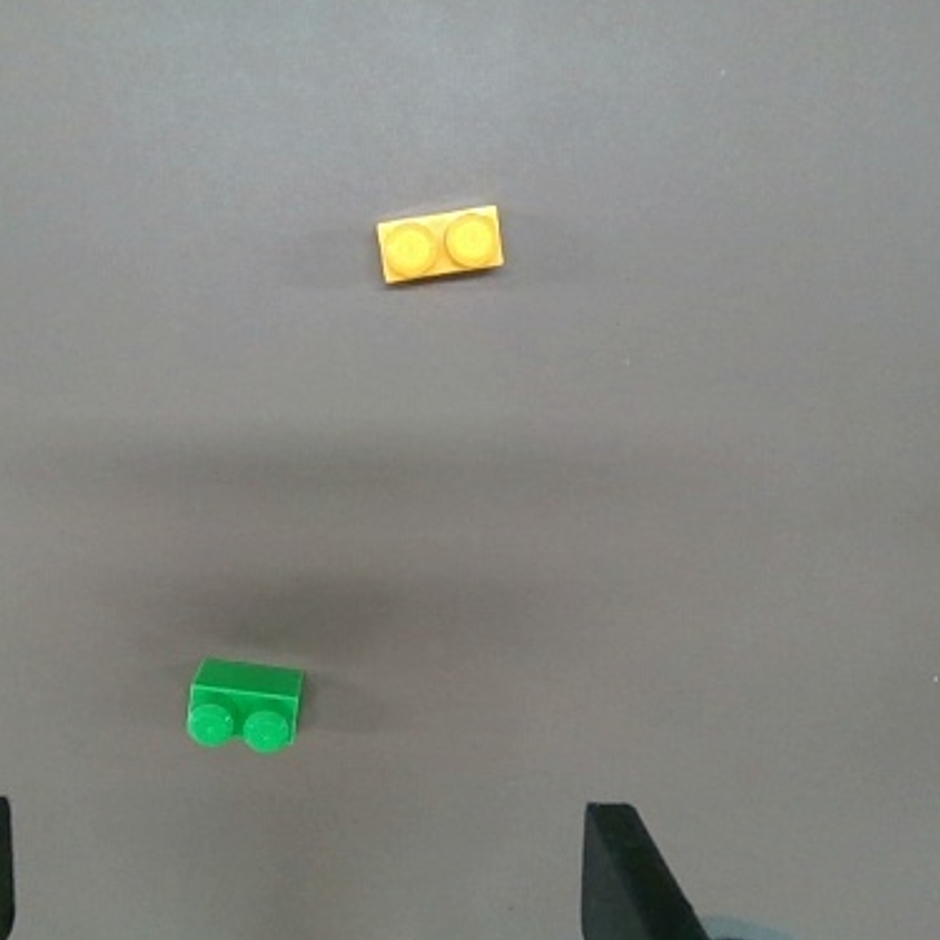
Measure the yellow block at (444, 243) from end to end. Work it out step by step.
Physical size: about 6.1 cm
Edge pixels: (383, 253), (499, 235)
Size in the image = sqrt((499 - 383)^2 + (253 - 235)^2) = 117 px
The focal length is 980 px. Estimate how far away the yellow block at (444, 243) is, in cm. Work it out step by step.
Distance = focal length * physical size / size in the image = 980 * 6.1 / 117 = 51.1 cm
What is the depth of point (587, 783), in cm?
59.1
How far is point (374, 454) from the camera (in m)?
0.55
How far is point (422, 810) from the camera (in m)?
0.60
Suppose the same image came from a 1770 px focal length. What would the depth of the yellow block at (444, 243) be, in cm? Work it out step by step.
Distance = focal length * physical size / size in the image = 1770 * 6.1 / 117 = 92.3 cm
